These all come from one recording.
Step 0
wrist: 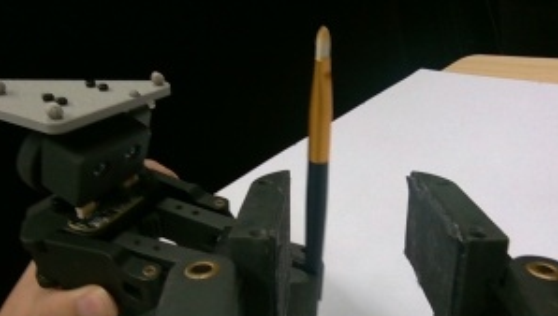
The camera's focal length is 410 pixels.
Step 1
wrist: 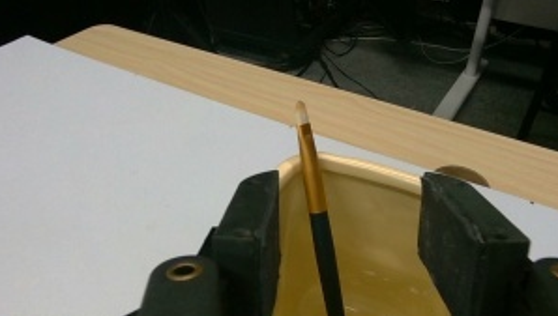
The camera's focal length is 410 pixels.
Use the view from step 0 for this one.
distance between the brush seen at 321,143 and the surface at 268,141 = 116 centimetres
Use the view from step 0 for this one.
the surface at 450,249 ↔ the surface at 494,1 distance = 165 centimetres
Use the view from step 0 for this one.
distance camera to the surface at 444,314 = 8 centimetres
